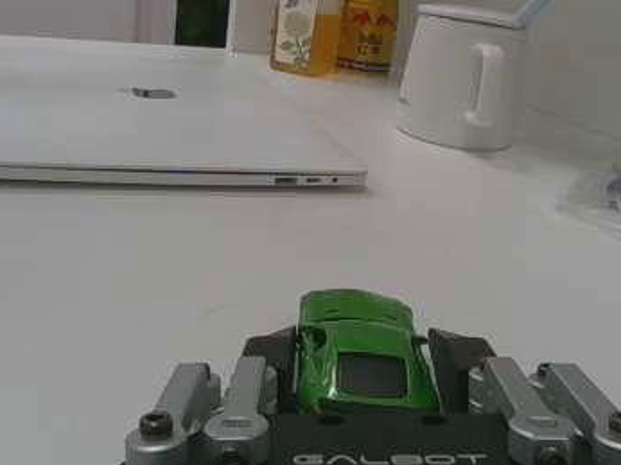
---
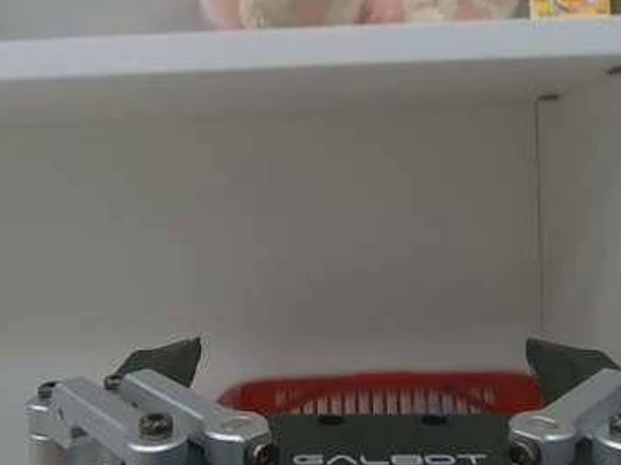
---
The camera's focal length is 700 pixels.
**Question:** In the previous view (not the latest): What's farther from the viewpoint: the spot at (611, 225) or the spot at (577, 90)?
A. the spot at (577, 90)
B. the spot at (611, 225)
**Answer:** A

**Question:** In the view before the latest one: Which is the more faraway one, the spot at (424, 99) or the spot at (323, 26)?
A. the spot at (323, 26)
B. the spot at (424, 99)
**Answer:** A

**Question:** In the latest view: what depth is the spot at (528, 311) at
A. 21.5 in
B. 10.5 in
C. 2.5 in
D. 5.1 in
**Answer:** A

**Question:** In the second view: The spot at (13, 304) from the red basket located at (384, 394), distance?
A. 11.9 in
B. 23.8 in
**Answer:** A

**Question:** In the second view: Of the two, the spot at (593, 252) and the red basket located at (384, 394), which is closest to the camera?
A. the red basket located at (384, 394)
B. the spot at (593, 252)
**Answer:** B

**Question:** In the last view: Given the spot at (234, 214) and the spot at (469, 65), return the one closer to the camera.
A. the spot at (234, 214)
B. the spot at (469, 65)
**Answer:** B

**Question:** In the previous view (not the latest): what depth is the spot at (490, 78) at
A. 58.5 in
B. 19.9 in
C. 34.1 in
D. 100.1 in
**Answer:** B

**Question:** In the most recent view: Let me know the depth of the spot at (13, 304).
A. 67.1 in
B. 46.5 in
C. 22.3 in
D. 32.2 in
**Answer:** C

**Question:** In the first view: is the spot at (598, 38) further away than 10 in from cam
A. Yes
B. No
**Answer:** A

